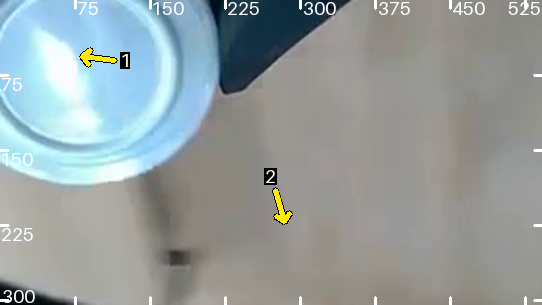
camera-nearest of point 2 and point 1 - Point 1
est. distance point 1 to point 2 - 30 cm
